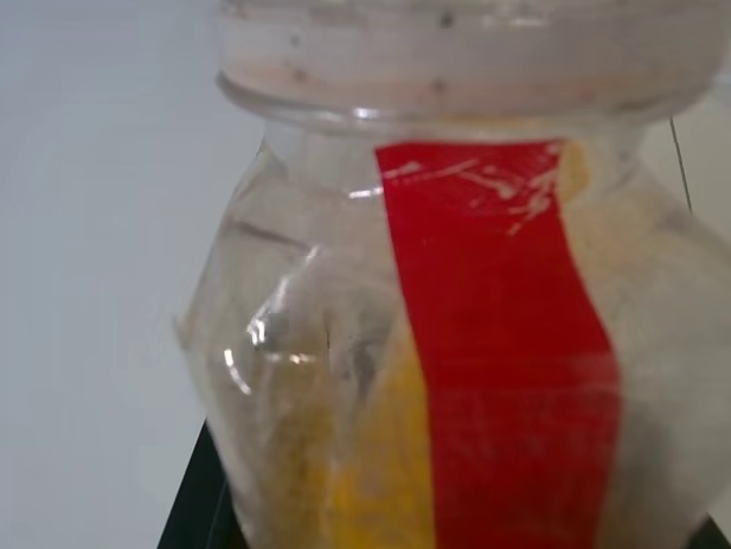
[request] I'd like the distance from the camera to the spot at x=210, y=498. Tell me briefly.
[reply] 6.1 cm from the camera.
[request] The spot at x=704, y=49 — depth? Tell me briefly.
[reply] Estimated at 26.1 cm.
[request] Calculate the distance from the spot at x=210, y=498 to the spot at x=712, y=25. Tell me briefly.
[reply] I'd say 34.6 cm.
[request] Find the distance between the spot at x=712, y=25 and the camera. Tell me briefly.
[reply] 26.5 cm, roughly.
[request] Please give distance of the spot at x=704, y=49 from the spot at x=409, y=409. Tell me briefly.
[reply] Best guess: 28.3 cm.
